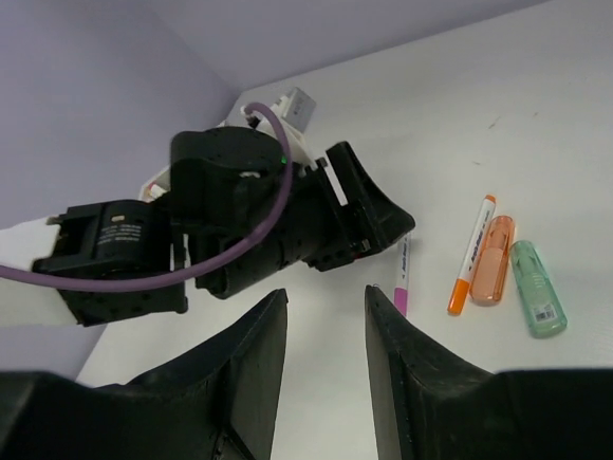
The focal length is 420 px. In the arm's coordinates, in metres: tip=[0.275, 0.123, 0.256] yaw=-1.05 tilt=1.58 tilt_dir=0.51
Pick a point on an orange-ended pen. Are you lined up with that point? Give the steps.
Orange-ended pen: at (487, 209)
Spot straight below the gripper: (521, 442)
Error right in the picture ≈ 0.029 m, after correcting for the viewing angle (in raw pixels, the point is left of the landing spot)
Error up in the picture ≈ 0.202 m
Picture right, in the arm's axes = (cos(yaw), sin(yaw)) = (cos(-1.05), sin(-1.05)) = (0.498, -0.867)
Picture up, in the arm's axes = (-sin(yaw), cos(yaw)) = (0.867, 0.498)
Move = error right * picture right + error up * picture up = 0.029 * (0.498, -0.867) + 0.202 * (0.867, 0.498) = (0.190, 0.075) m
Target = tip + move = (0.275, 0.123) + (0.190, 0.075) = (0.465, 0.198) m
Distance to move = sqrt(0.190^2 + 0.075^2) = 0.204 m
Lined up (within 0.02 m)? 0.204 >= 0.02, so no
